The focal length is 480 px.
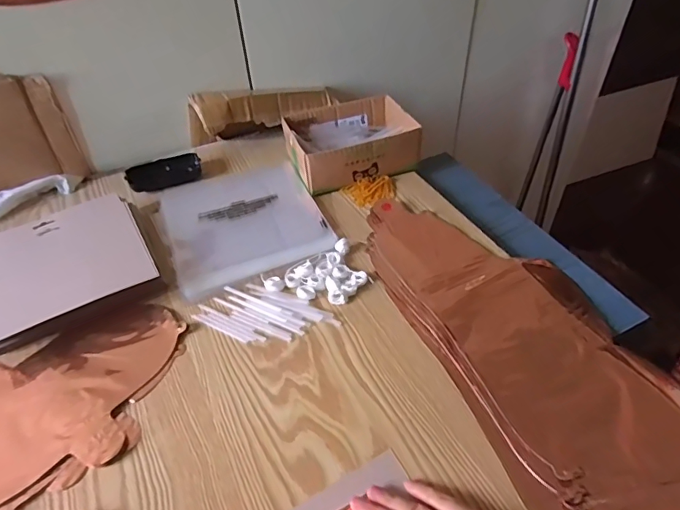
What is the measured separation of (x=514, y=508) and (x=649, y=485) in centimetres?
12.0

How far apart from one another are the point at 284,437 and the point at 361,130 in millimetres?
512

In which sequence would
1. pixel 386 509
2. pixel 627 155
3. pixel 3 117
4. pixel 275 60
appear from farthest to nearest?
1. pixel 627 155
2. pixel 275 60
3. pixel 3 117
4. pixel 386 509

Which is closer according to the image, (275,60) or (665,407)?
(665,407)

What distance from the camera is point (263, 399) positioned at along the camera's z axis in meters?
0.484

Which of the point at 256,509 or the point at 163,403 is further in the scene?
the point at 163,403

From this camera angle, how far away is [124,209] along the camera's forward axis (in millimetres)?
652

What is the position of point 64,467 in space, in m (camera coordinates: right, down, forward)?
(-0.256, 0.197, 0.446)

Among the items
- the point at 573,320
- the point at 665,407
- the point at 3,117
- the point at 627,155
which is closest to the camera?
the point at 665,407

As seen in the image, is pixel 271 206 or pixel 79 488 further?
pixel 271 206

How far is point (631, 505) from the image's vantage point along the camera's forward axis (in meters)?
0.399

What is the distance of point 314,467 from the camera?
0.434m

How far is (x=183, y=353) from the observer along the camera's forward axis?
0.528 metres

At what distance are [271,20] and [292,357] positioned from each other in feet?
1.864

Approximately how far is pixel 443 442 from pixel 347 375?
114 millimetres

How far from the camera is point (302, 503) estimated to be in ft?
1.356

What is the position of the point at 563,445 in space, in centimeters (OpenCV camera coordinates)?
(20.4, 17.4, 43.7)

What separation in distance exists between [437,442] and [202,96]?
62.9 centimetres

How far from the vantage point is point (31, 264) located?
592 mm

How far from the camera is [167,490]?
427 millimetres

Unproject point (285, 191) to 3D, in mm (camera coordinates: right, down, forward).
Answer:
(-81, -94, 713)

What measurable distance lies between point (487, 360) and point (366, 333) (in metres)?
0.132

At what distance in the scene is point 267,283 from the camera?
0.584 meters
